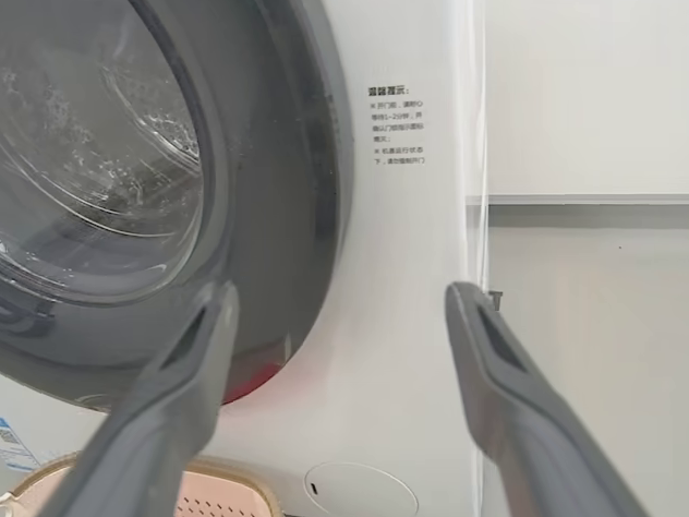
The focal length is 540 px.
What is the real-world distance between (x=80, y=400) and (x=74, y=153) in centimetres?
19.5

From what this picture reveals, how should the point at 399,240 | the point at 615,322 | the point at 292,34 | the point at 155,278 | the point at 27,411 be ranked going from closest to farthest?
the point at 292,34, the point at 399,240, the point at 155,278, the point at 27,411, the point at 615,322

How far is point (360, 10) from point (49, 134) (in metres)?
0.260

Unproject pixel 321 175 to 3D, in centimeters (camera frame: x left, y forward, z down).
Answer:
(1.2, 25.9, -4.0)

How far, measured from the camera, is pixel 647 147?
0.830 m

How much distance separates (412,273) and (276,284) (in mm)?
85

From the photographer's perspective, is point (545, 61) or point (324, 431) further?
point (545, 61)

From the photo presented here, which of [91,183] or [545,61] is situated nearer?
[91,183]

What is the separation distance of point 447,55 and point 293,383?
259 millimetres

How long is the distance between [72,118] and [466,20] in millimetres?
273

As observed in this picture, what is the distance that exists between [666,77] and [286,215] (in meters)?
0.720

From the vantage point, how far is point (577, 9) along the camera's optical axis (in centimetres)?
74.6

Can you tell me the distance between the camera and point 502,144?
88.1 cm

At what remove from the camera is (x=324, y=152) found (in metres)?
0.254

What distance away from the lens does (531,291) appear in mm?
836

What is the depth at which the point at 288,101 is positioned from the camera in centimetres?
24.1

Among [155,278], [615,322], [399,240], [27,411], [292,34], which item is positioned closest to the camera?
[292,34]

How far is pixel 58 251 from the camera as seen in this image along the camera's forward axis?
17.18 inches

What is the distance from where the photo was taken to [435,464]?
431 mm

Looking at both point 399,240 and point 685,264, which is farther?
point 685,264

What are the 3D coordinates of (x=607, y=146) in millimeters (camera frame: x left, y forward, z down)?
(-398, 843, -171)

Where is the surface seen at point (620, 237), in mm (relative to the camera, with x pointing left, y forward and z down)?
(-464, 930, -37)

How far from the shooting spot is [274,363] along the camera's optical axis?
0.340 metres
